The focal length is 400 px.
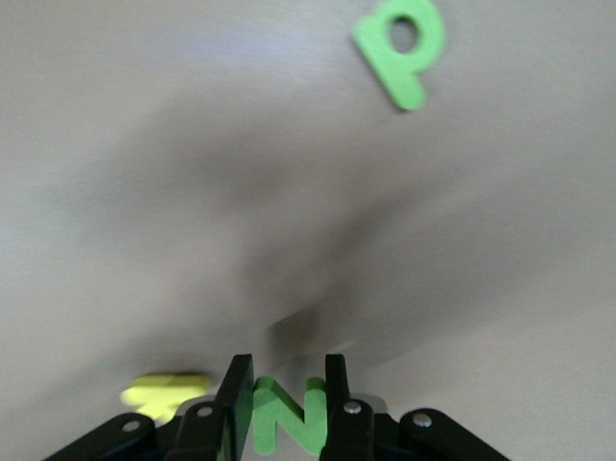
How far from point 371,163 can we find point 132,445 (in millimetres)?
117

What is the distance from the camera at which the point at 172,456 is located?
0.297 feet

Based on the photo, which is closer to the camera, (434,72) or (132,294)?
(434,72)

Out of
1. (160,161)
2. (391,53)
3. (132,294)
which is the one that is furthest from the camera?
(132,294)

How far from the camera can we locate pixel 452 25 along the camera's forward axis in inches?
5.30

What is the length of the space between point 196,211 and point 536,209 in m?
0.134

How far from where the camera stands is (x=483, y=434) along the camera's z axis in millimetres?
189

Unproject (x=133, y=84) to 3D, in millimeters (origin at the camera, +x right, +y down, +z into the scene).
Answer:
(-64, -53, 147)

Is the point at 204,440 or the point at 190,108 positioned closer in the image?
the point at 204,440

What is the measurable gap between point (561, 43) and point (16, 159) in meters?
0.206

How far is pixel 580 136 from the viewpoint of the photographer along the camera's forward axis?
14.5cm

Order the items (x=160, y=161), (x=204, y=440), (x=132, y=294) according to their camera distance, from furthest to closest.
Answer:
1. (x=132, y=294)
2. (x=160, y=161)
3. (x=204, y=440)

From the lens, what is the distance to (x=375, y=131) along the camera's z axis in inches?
5.83

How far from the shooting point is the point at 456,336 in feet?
0.574

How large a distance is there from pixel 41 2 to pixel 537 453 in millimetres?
280

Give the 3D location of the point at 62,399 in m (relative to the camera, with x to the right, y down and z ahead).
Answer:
(-0.119, 0.082, 0.196)

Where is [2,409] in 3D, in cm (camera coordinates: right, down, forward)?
(-15.1, 8.8, 20.0)

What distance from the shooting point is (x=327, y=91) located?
14.4cm

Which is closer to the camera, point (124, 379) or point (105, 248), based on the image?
point (105, 248)

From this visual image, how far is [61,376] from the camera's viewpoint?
192mm

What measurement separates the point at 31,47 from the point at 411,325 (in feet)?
0.598

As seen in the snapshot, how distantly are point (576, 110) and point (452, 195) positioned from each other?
5.2 centimetres

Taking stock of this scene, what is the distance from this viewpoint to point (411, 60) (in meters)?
0.134
